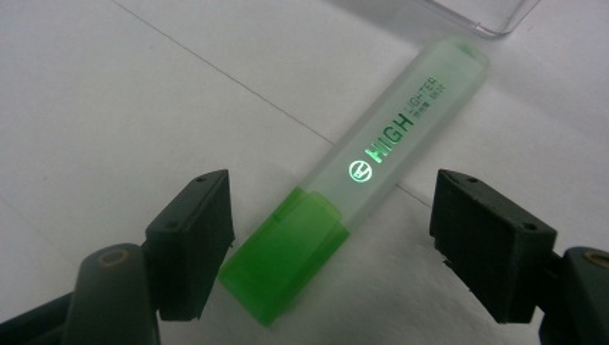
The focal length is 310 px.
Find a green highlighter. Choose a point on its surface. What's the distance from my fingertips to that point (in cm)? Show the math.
Where the fingertips would meet: pixel (328, 196), depth ≈ 11.2 cm
Green highlighter: pixel (269, 269), depth ≈ 9.3 cm
Forward = object depth − fingertip depth = 9.3 − 11.2 = -1.9 cm
Right of the fingertips ≈ -1.9 cm
Down from the fingertips ≈ 2.0 cm
Total distance = √(forward² + right² + down²) = √((-1.9)² + (-1.9)² + 2.0²) = 3.3 cm
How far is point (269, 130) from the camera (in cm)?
12.0
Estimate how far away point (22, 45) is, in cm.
13.4
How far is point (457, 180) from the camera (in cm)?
8.2
